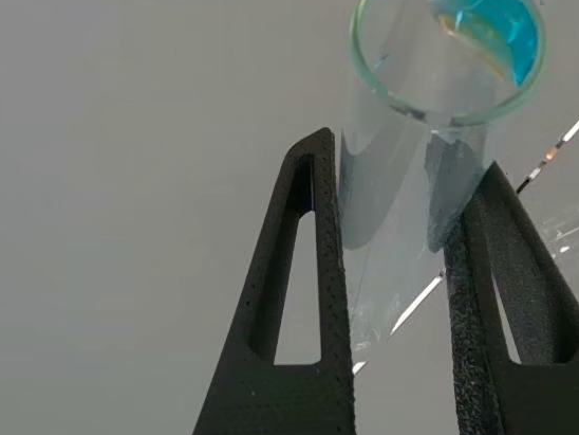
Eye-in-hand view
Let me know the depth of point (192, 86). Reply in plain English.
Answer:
Somewhere near 43.8cm.
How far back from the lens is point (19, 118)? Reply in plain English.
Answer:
Depth: 46.1cm.
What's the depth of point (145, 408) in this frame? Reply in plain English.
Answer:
About 45.7cm.
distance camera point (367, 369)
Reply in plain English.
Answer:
That's 42.5cm.
